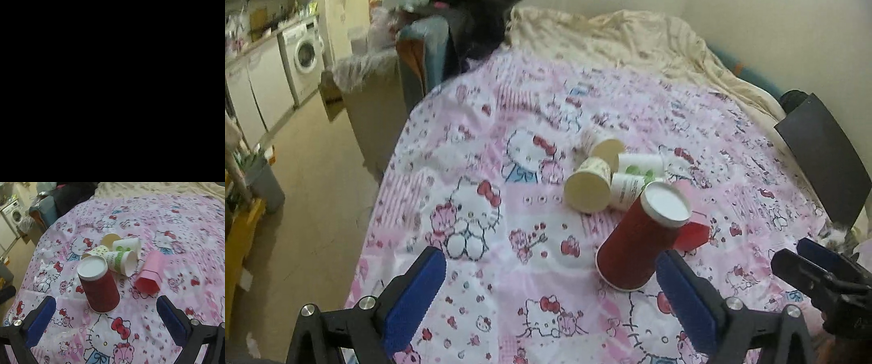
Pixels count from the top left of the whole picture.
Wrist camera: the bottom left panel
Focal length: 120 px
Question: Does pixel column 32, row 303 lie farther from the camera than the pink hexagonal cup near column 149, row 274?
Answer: Yes

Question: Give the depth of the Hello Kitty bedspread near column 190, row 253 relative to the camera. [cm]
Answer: 34.0 cm, roughly.

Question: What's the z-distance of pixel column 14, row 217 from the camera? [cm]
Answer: I'd estimate 189.4 cm.

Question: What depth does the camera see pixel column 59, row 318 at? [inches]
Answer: I'd estimate 11.6 in.

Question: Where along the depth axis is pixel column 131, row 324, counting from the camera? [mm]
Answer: Roughly 261 mm.

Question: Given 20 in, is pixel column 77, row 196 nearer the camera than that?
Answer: No

